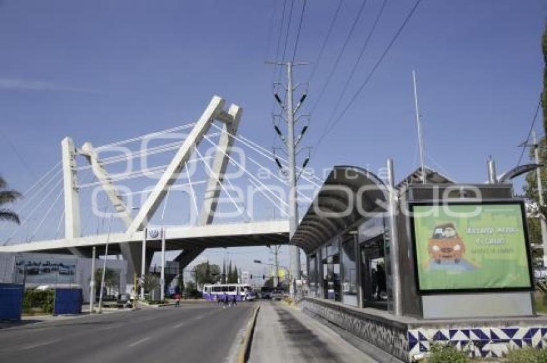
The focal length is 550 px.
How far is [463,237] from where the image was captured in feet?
34.8

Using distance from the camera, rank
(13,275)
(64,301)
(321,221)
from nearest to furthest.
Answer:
(321,221) → (64,301) → (13,275)

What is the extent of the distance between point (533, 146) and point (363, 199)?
23821 mm

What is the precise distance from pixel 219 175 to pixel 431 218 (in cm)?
6459

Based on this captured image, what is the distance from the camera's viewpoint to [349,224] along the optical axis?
1745 cm

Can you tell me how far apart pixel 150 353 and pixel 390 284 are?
6.42m

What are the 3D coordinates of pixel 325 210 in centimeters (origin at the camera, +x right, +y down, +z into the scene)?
(171, 94, 1822)

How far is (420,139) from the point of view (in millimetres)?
24844

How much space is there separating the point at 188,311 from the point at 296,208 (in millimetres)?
12579

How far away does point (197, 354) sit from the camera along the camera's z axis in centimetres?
1399

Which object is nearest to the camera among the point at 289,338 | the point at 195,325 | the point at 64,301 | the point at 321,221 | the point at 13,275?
the point at 289,338

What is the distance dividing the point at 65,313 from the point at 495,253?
42.0m

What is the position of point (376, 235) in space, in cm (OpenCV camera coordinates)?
(252, 132, 1354)

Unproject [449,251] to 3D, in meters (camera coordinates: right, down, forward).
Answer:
(3.37, 1.35, 10.56)

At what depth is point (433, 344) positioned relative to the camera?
360 inches

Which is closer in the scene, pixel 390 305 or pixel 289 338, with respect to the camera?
pixel 390 305

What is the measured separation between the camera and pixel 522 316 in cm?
1041

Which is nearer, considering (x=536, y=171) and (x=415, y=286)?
(x=415, y=286)

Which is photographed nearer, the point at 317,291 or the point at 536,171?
the point at 317,291

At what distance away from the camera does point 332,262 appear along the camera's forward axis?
77.4 feet

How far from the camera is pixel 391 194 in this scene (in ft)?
38.6

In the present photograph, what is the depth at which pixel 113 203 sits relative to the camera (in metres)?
77.8

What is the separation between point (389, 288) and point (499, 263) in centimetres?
267
